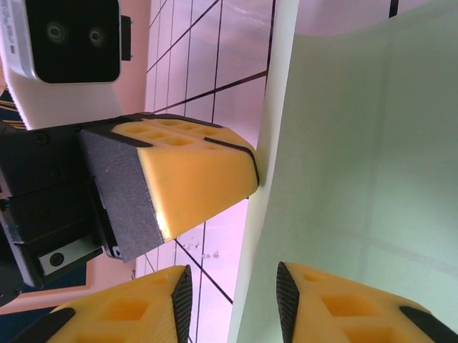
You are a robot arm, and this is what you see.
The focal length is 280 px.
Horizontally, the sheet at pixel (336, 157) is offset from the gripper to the right.
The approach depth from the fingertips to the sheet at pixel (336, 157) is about 7.6 cm.
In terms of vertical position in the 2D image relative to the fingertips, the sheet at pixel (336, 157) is further up.
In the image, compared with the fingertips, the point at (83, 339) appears lower.
